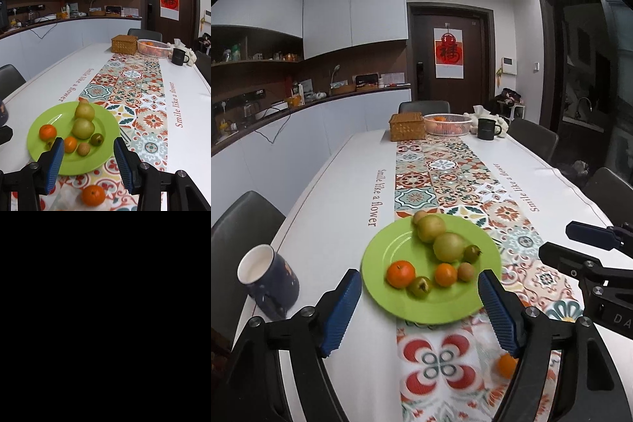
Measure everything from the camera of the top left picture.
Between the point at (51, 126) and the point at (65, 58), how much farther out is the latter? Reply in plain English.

Relative to the point at (51, 126), the point at (65, 58) is further back by 49.2cm.

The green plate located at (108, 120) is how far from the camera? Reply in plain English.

The green plate located at (108, 120) has a depth from the camera of 32.8cm.

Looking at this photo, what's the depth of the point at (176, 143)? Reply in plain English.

Looking through the camera, the point at (176, 143) is about 29.1cm away.

